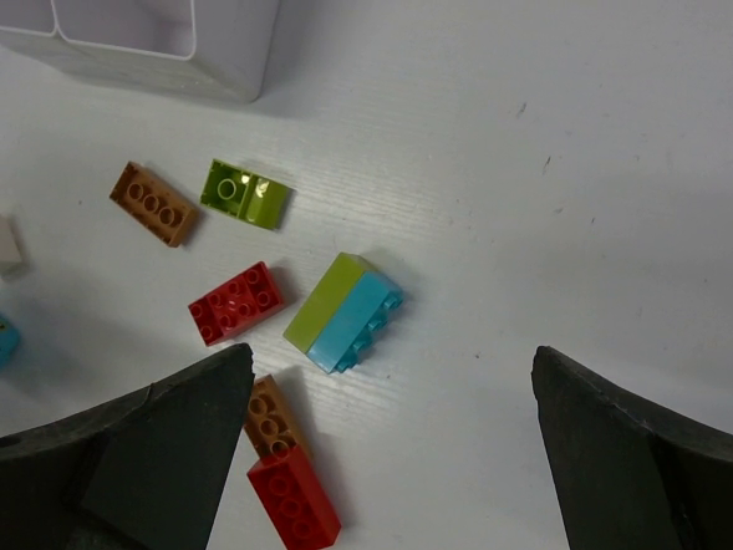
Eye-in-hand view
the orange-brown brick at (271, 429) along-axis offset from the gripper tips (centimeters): 6
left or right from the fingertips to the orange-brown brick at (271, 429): left
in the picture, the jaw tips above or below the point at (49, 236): below
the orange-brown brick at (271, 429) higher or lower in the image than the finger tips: lower
